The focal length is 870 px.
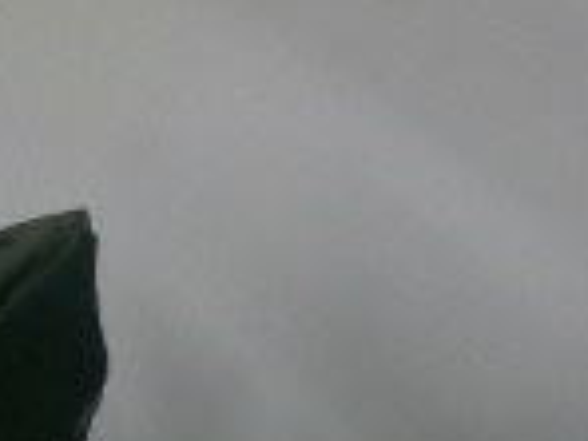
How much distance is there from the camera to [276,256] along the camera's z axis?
15.3 cm

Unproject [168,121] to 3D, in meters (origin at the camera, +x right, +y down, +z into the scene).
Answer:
(-0.024, -0.020, 0.173)

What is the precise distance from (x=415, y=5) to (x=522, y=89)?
1.34 inches

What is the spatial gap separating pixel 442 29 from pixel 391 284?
0.069 m

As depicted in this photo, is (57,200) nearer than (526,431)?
No

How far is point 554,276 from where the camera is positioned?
0.489ft

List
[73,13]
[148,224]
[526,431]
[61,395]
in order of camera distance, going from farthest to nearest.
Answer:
[73,13], [148,224], [526,431], [61,395]

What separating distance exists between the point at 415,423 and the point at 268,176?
5.5 centimetres

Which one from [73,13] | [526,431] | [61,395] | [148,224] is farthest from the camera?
[73,13]

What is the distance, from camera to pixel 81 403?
9.1 cm

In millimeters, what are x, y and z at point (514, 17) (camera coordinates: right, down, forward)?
(51, -46, 192)

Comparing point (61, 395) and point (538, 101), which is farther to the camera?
point (538, 101)

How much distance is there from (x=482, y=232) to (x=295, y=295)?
3.6 cm

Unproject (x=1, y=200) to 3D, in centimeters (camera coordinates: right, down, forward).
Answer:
(-5.2, -0.4, 16.1)

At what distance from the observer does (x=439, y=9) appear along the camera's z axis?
0.194 metres

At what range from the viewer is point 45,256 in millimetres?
86

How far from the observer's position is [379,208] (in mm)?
159

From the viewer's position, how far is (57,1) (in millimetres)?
195

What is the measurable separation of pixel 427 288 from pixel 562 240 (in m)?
0.028

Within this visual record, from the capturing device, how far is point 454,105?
17.5 cm

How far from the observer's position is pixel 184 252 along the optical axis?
0.504 feet

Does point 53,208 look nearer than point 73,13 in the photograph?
Yes

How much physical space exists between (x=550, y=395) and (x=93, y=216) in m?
0.085
